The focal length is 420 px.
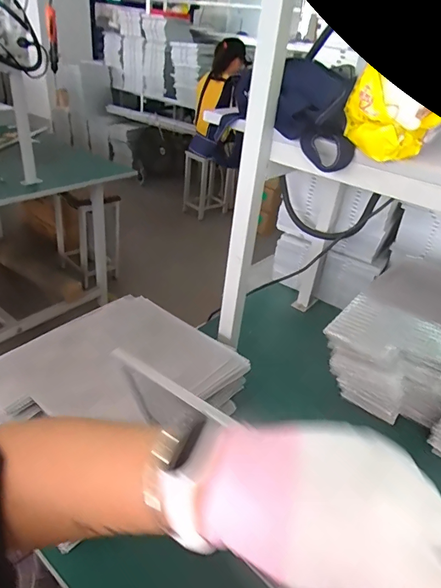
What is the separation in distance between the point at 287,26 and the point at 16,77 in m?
0.974

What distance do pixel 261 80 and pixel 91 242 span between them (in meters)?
1.565

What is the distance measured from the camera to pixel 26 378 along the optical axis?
2.145 feet

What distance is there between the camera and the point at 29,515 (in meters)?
0.272

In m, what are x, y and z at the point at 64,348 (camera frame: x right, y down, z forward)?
(-0.260, 0.090, 0.693)

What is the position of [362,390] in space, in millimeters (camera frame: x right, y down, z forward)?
(263, 179, 771)

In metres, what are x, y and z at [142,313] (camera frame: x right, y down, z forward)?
(-0.141, 0.035, 0.756)

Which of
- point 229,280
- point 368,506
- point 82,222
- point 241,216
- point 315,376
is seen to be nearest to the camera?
point 368,506

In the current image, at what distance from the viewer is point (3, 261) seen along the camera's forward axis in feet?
8.259

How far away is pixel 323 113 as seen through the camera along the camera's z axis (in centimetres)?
54.0

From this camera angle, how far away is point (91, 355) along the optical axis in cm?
65.2

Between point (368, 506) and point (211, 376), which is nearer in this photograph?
point (368, 506)

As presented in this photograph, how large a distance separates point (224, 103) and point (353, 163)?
10.95 inches

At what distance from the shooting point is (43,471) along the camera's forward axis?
0.283 meters

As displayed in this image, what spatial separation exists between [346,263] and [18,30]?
1.085m

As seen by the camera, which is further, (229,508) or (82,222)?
(82,222)

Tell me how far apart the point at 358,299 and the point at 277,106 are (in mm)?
332

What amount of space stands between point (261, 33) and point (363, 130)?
17.4 cm

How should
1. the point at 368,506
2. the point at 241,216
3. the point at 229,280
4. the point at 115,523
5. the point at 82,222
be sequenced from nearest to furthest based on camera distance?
the point at 368,506 < the point at 115,523 < the point at 241,216 < the point at 229,280 < the point at 82,222

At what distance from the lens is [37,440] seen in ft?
0.990

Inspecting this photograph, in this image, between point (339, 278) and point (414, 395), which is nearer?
point (414, 395)

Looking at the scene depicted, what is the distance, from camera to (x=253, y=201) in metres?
0.643

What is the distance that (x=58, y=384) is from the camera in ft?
2.169
